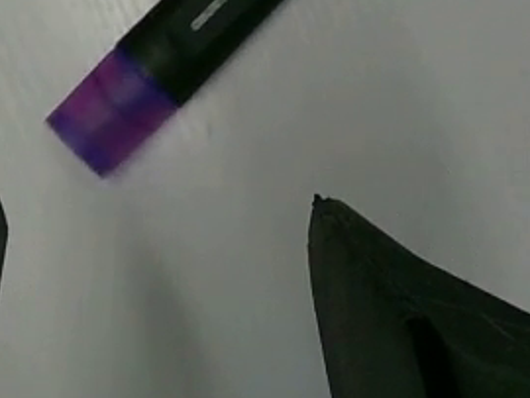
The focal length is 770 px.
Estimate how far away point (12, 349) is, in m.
0.249
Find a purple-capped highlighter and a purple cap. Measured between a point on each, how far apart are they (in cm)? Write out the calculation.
Purple-capped highlighter: pixel (187, 36), depth ~ 22.7 cm
Purple cap: pixel (112, 112), depth ~ 23.0 cm
Gap in the image plane ~ 3.2 cm
Depth gap = 23.0 - 22.7 = 0.3 cm
Straight-line distance = sqrt(gap in the image plane**2 + depth gap**2) = sqrt(3.2**2 + 0.3**2) = 3.2 cm
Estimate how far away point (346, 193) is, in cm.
24.0
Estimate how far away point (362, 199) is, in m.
0.240
